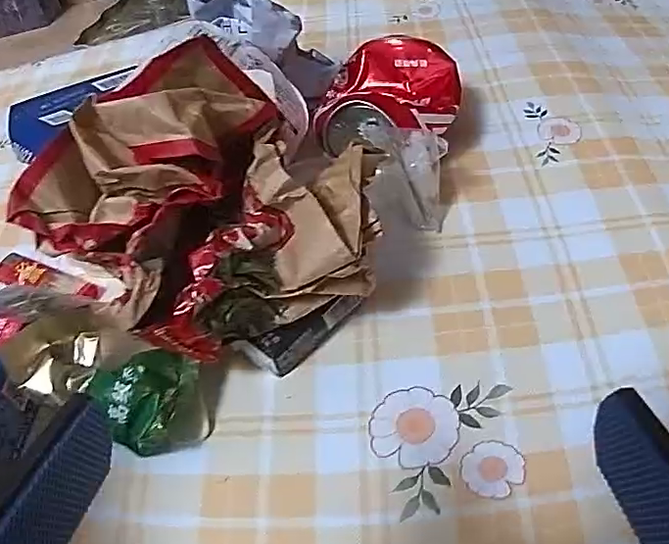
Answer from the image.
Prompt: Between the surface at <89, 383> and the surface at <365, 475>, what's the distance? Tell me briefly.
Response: Close to 13.1 centimetres.

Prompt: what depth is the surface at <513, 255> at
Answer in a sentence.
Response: The depth is 31.2 centimetres.

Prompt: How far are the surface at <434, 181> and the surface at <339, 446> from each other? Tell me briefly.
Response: About 15.5 centimetres apart.

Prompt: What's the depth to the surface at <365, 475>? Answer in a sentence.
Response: The surface at <365, 475> sits about 24.2 centimetres away.

